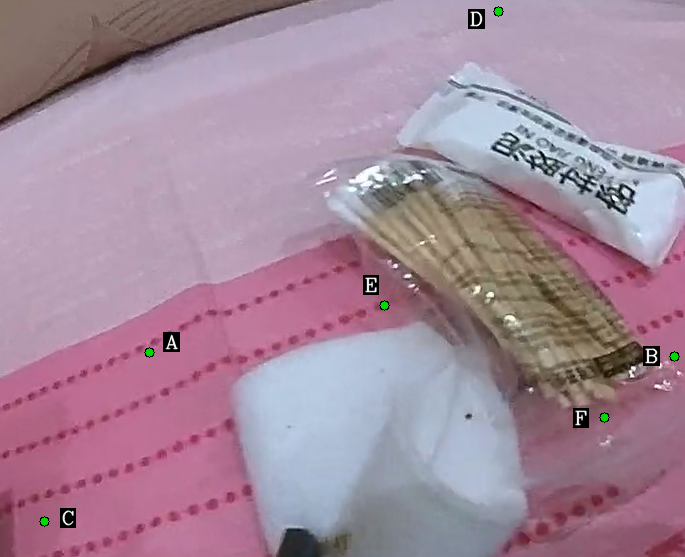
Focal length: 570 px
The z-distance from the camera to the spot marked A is 173 mm.
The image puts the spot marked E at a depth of 173 mm.
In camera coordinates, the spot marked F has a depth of 139 mm.
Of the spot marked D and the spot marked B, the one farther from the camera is the spot marked D.
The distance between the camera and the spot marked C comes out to 138 mm.
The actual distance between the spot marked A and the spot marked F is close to 137 mm.
